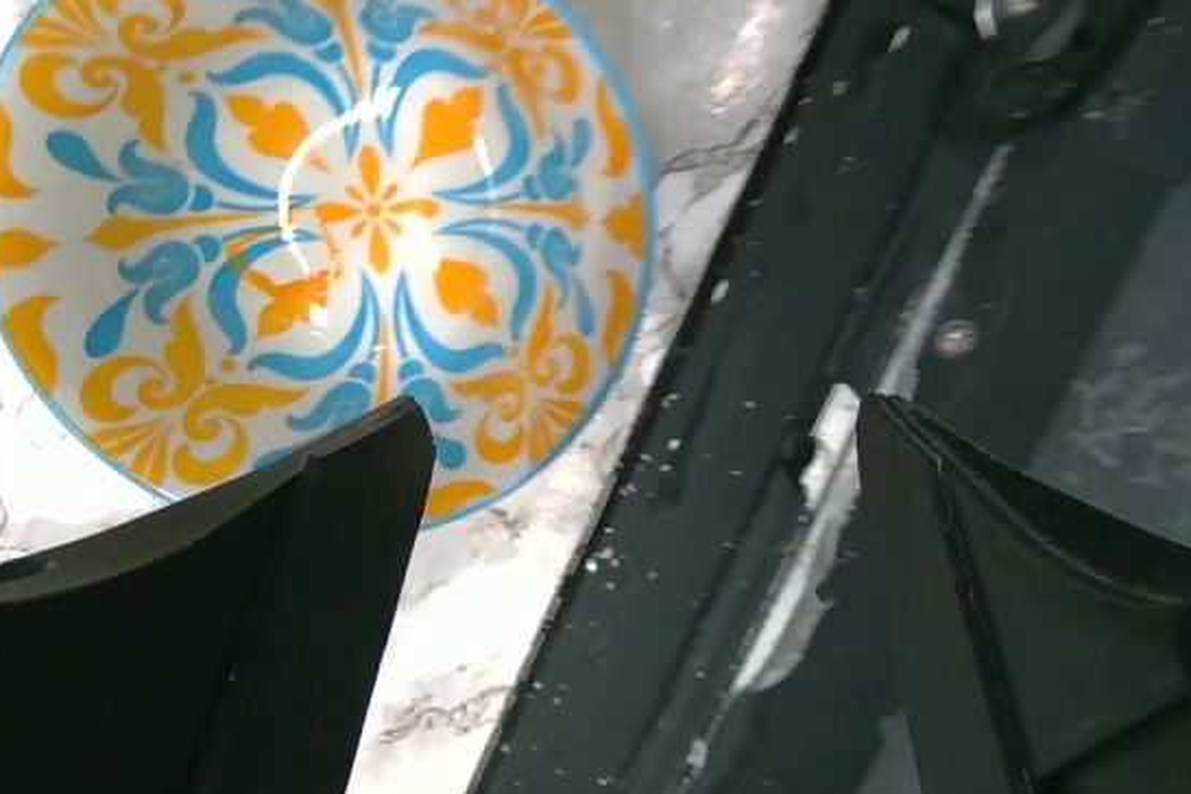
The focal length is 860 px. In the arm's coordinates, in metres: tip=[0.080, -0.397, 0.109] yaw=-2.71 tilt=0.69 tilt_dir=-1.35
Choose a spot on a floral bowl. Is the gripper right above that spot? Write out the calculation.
Floral bowl: at (315, 166)
Spot straight below the gripper: (628, 379)
Error right in the image ~ -0.066 m
Error up in the image ~ 0.040 m
Image right, in the arm's axes = (cos(yaw), sin(yaw)) = (cos(-2.71), sin(-2.71)) = (-0.908, -0.418)
Image up, in the arm's axes = (-sin(yaw), cos(yaw)) = (0.418, -0.908)
Move = error right * image right + error up * image up = -0.066 * (-0.908, -0.418) + 0.040 * (0.418, -0.908) = (0.077, -0.009) m
Target = tip + move = (0.080, -0.397) + (0.077, -0.009) = (0.157, -0.406) m
Length of the move = sqrt(0.077**2 + (-0.009)**2) = 0.078 m
Lined up (within 0.02 m)? 0.078 >= 0.02, so no
